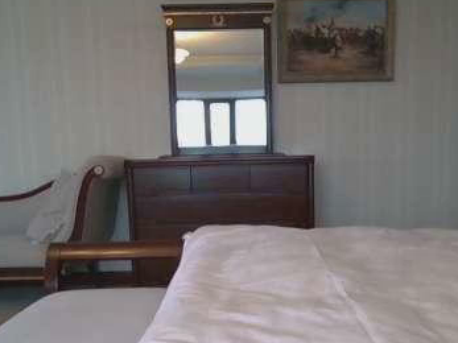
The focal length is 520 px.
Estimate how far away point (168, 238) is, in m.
3.221
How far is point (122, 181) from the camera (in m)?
3.427
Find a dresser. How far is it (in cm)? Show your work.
Location: (177, 195)
Edge pixels: (128, 200), (313, 188)
Size in the image = √((313 - 128)² + (200 - 188)²) = 185 px
Physical size ≈ 113.3 cm
Depth = focal length · physical size / size in the image = 520 · 113.3 / 185 = 318.5 cm
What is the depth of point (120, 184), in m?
3.419
